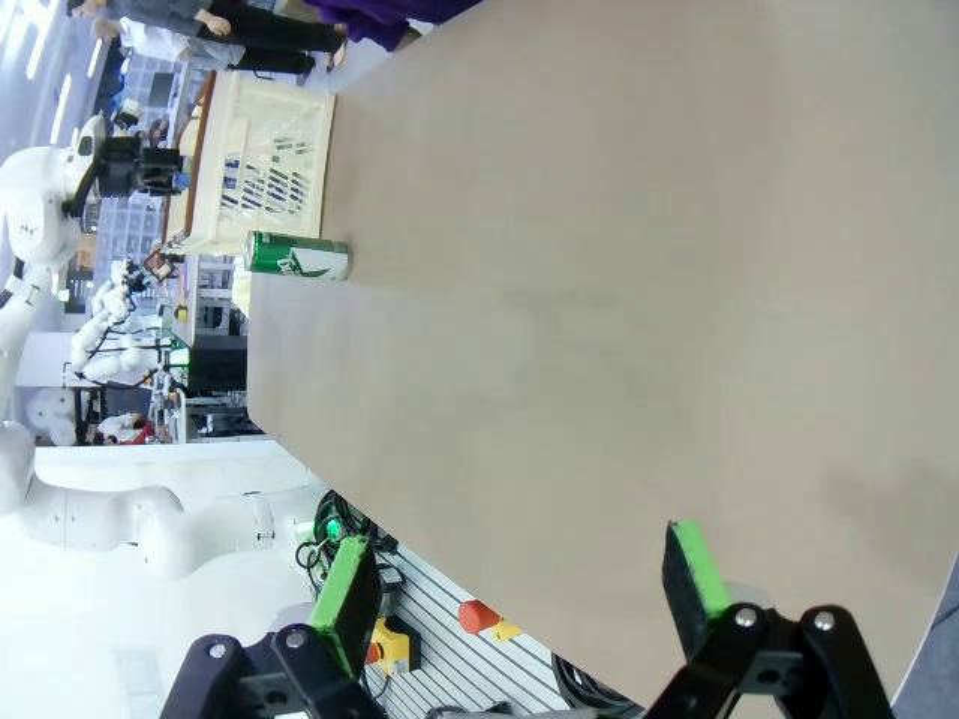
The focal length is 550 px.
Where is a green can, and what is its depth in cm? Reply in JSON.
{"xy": [297, 255], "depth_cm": 60.2}
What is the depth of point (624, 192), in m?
0.325
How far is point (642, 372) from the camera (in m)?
0.318
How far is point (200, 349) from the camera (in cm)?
237.5
